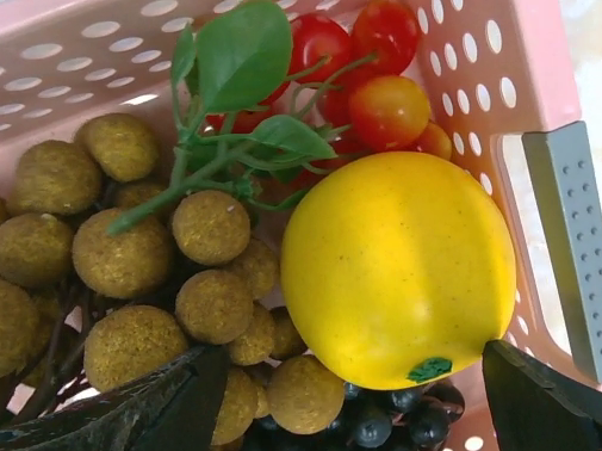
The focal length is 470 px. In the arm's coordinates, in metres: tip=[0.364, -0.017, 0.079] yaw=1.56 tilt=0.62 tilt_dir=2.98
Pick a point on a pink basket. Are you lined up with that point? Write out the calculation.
Pink basket: at (72, 55)
Where the gripper would land, going straight down: (355, 344)
Gap right in the image ≈ -0.076 m
Gap up in the image ≈ 0.082 m
Image right, in the arm's axes = (cos(yaw), sin(yaw)) = (cos(1.56), sin(1.56)) = (0.011, 1.000)
Image up, in the arm's axes = (-sin(yaw), cos(yaw)) = (-1.000, 0.011)
Move = gap right * image right + gap up * image up = -0.076 * (0.011, 1.000) + 0.082 * (-1.000, 0.011) = (-0.083, -0.075) m
Target = tip + move = (0.364, -0.017) + (-0.083, -0.075) = (0.281, -0.092) m
Distance to move = sqrt((-0.083)^2 + (-0.075)^2) = 0.112 m
Lined up (within 0.02 m)? 0.112 >= 0.02, so no
